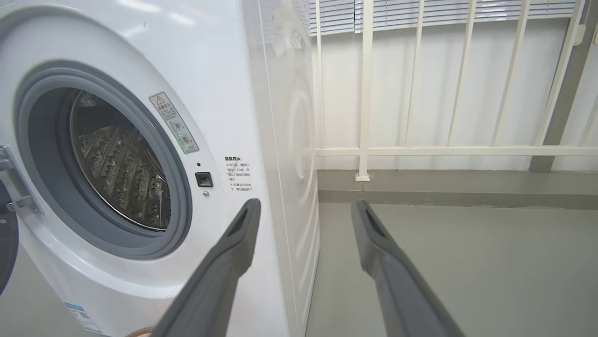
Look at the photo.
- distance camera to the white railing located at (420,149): 105.4 cm.
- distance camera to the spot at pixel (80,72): 29.1 cm.
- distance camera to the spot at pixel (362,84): 96.5 cm.
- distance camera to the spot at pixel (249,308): 37.6 cm.
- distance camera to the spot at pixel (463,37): 93.6 cm.
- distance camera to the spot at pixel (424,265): 71.5 cm.
